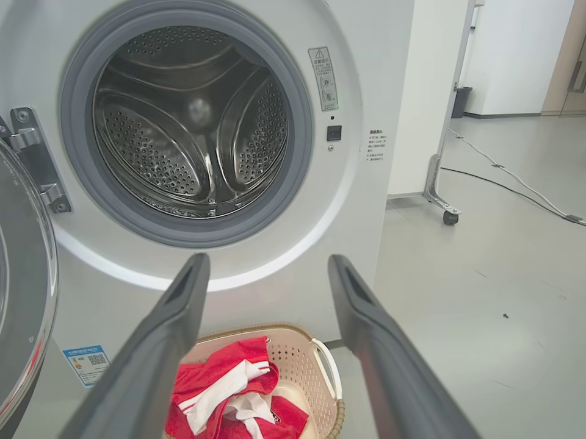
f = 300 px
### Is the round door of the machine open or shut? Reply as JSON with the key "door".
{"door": "open"}

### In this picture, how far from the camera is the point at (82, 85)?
Somewhere near 32 cm.

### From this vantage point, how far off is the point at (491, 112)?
Looks like 287 cm.

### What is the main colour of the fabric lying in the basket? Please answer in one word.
Red

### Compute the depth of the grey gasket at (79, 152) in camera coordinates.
Maybe 35 cm.

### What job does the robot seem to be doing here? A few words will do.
Loading or unloading laundry

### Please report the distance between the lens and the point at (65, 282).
Estimated at 41 cm.

